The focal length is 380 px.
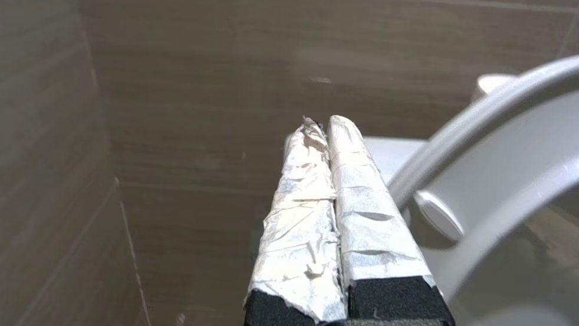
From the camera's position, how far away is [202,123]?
1.854ft

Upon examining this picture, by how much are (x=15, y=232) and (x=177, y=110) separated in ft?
0.813

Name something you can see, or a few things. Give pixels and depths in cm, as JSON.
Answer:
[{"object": "tank", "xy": [394, 150], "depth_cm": 45.5}]

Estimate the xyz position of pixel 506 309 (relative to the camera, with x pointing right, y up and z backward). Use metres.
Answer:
(0.196, -0.132, -0.350)

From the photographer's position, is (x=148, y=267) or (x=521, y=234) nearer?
(x=521, y=234)

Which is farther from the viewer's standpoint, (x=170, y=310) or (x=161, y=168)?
(x=170, y=310)

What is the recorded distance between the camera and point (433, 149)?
0.856 ft

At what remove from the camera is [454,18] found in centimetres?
47.9

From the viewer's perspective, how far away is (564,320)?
353 millimetres

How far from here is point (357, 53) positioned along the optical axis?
50.3cm

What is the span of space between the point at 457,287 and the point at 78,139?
18.25 inches

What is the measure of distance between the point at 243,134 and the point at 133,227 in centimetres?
28.4

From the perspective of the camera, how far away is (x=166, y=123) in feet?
1.855

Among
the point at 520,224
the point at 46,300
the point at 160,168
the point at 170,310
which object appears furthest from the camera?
the point at 170,310

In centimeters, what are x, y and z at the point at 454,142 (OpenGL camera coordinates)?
(11.0, 1.4, -25.6)

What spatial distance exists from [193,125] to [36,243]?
9.62 inches

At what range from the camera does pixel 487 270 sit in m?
0.315

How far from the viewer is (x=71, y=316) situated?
51.7 centimetres
